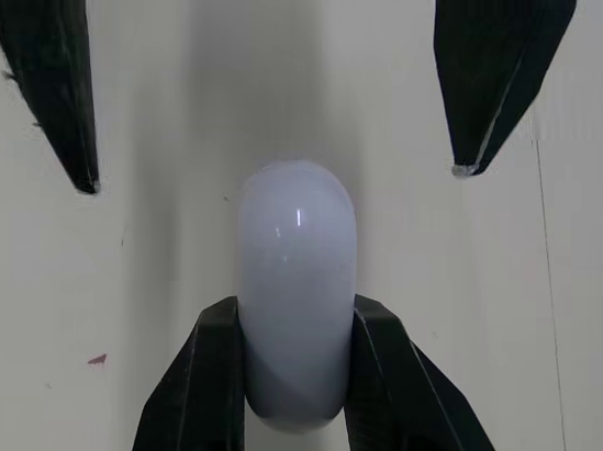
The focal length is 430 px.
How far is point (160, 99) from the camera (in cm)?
18.7
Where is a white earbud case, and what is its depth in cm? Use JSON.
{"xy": [294, 274], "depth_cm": 7.0}
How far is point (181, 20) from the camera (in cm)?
19.7
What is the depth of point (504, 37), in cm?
7.7
